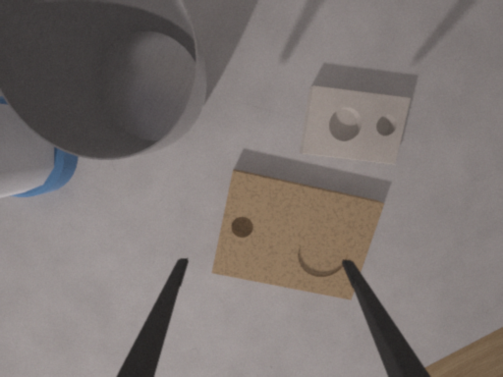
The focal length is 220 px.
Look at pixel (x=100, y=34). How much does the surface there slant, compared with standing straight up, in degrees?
17°.
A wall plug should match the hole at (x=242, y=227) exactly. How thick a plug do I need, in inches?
0.9 inches.
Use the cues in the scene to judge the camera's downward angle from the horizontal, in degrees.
79°.
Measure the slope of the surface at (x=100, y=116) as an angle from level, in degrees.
72°.
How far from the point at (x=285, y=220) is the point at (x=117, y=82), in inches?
8.0 inches.
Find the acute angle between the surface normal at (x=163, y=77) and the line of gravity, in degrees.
0°.
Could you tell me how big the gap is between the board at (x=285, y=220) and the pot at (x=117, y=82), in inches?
2.0 inches.
